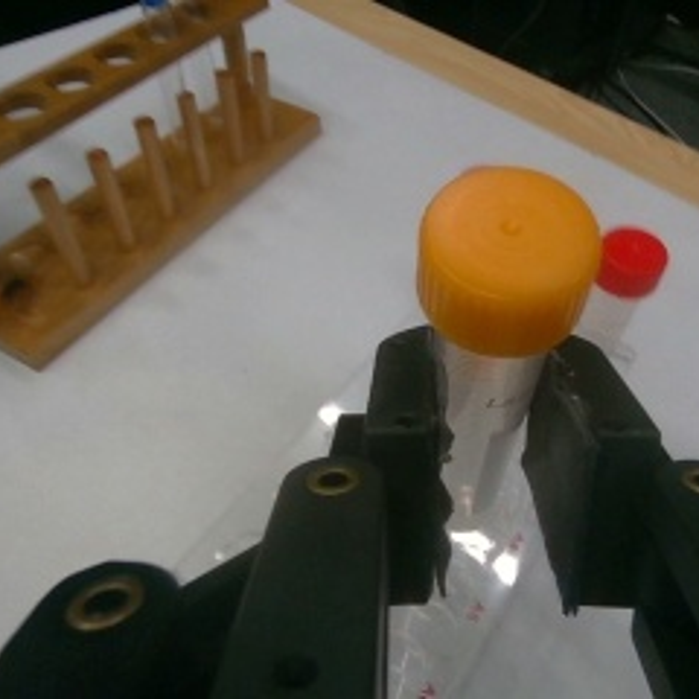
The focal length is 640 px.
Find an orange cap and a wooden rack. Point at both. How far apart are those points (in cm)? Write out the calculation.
Orange cap: at (511, 243), depth ~ 6.3 cm
Wooden rack: at (24, 295), depth ~ 30.6 cm
Gap in the image plane ~ 20.2 cm
Depth gap = 30.6 - 6.3 = 24.3 cm
Distance = sqrt(gap in the image plane**2 + depth gap**2) = sqrt(20.2**2 + 24.3**2) = 31.6 cm
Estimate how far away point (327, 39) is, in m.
0.53
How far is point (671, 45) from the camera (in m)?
1.98
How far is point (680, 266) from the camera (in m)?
0.37
